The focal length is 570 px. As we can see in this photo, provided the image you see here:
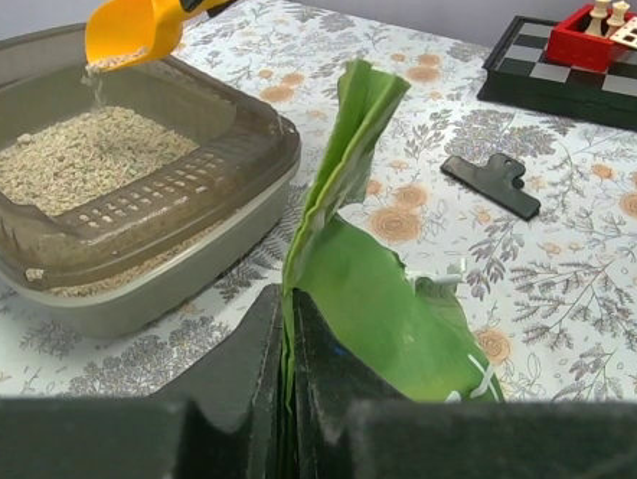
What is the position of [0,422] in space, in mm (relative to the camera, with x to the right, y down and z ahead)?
(-19, 11, 32)

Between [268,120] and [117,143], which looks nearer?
[268,120]

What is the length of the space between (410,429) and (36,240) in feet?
1.262

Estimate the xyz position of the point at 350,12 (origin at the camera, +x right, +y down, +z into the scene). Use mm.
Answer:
(51, -359, 891)

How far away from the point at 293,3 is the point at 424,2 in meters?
0.207

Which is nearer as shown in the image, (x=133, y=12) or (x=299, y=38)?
(x=133, y=12)

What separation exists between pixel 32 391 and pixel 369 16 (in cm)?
72.3

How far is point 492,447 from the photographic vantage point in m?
0.033

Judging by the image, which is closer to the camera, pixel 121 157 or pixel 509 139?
pixel 121 157

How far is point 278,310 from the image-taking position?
0.398ft

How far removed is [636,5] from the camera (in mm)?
669

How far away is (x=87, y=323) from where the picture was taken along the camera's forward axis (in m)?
0.381

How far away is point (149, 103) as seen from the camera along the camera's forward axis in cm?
61.7

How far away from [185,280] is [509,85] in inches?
16.61

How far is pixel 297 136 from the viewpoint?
0.483 m

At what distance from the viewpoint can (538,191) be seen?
52.8 cm

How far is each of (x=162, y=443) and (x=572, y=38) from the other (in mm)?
679

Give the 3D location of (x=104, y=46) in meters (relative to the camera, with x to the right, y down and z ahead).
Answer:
(-0.191, -0.172, 0.492)

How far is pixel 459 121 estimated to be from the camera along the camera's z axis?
2.029ft

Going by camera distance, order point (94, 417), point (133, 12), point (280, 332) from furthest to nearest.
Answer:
point (133, 12)
point (280, 332)
point (94, 417)

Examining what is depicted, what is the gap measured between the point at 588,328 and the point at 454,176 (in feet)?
0.618

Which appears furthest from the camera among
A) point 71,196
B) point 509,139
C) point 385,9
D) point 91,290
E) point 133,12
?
point 385,9

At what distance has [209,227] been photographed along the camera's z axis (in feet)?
1.333
